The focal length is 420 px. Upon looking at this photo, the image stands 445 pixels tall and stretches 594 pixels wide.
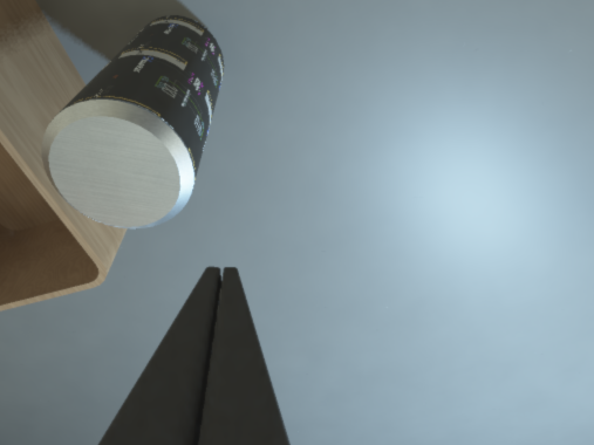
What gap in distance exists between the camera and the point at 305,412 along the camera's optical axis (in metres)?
0.504

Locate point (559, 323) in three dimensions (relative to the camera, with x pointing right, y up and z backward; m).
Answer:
(0.252, -0.097, -0.422)

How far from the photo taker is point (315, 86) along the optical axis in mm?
266

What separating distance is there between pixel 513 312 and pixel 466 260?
90 mm

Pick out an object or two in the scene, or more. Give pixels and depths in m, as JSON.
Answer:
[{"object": "can", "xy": [138, 127], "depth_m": 0.135}]

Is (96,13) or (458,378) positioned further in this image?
(458,378)

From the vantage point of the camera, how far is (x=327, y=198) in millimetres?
319

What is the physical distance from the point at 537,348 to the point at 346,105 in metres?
0.339

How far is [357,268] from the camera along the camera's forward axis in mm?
364

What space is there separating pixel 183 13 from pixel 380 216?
7.73 inches

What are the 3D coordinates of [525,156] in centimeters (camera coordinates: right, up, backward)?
(16.0, 4.7, -30.5)

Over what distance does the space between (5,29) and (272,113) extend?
149 mm

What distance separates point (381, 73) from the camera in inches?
10.37

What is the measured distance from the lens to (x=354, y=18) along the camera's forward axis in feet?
0.797

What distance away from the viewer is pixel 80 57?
247 millimetres

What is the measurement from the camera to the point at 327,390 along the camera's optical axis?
47.7 centimetres
